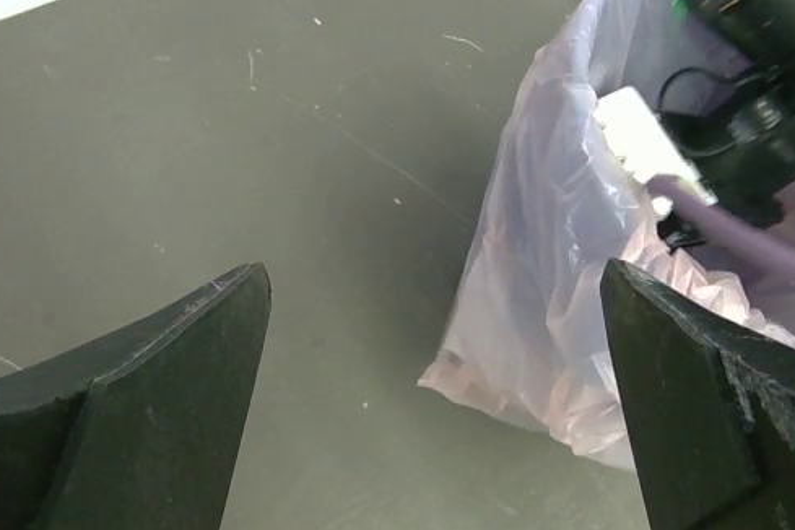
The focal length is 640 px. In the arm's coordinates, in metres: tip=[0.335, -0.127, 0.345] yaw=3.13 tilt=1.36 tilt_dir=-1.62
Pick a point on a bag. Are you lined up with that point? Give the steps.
Bag: pixel (561, 228)
Going straight down, the gripper lands at: (345, 441)
Offset right in the image ≈ 0.060 m
Offset up in the image ≈ 0.048 m
Image right, in the arm's axes = (cos(yaw), sin(yaw)) = (cos(3.13), sin(3.13)) = (-1.000, 0.012)
Image up, in the arm's axes = (-sin(yaw), cos(yaw)) = (-0.012, -1.000)
Move = offset right × image right + offset up × image up = 0.060 × (-1.000, 0.012) + 0.048 × (-0.012, -1.000) = (-0.061, -0.047) m
Goal = tip + move = (0.335, -0.127) + (-0.061, -0.047) = (0.274, -0.174) m
Distance to move = √((-0.061)² + (-0.047)²) = 0.077 m
Lined up (within 0.02 m)? 0.077 ≥ 0.02, so no
